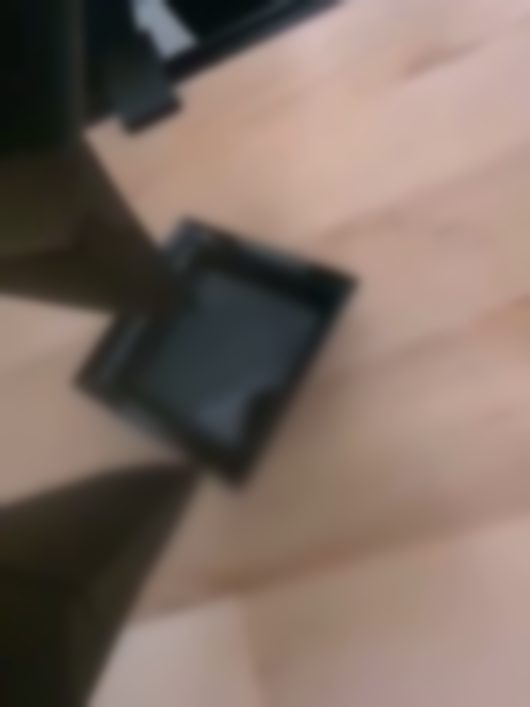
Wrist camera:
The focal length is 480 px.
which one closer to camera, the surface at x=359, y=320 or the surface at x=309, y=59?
surface at x=359, y=320
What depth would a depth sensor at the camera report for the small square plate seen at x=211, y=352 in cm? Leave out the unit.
14.0
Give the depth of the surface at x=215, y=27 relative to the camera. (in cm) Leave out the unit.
21.1
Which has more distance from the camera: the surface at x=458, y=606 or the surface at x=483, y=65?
surface at x=483, y=65
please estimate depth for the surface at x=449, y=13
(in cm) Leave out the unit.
17.6
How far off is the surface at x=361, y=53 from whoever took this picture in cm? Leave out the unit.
18.2
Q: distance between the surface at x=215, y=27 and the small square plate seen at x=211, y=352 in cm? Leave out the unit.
16.2
